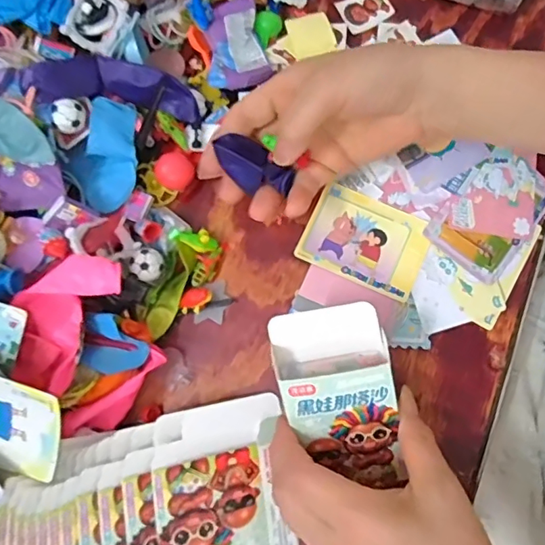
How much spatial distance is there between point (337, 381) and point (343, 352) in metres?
0.022

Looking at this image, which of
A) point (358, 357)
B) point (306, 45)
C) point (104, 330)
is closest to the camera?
point (358, 357)

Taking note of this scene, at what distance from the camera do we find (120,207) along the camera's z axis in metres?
0.377

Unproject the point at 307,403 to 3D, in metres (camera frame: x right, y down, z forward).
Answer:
(0.024, 0.076, 0.305)

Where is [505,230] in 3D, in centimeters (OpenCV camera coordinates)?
(17.0, -3.0, 34.6)

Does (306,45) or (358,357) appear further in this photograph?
(306,45)

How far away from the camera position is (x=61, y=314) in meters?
0.341

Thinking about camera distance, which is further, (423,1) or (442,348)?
(423,1)

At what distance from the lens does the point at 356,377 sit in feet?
0.958

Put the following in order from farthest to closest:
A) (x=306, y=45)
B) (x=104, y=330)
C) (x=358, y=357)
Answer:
(x=306, y=45) > (x=104, y=330) > (x=358, y=357)

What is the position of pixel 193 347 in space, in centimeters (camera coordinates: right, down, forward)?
(-5.1, 5.2, 38.1)

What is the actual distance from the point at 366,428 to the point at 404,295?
0.096 m

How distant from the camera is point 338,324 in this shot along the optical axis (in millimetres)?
304

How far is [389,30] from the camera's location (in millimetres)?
383

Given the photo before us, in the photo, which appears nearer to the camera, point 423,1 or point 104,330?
point 104,330

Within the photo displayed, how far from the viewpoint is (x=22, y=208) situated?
1.192 feet

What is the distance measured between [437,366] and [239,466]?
14.7 centimetres

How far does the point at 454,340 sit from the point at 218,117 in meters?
0.236

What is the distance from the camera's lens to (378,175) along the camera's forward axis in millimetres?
371

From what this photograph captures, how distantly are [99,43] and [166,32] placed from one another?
49 millimetres

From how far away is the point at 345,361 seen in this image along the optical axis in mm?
313

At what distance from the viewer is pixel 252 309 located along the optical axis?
377 millimetres

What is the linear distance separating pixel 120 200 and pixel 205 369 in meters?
0.131
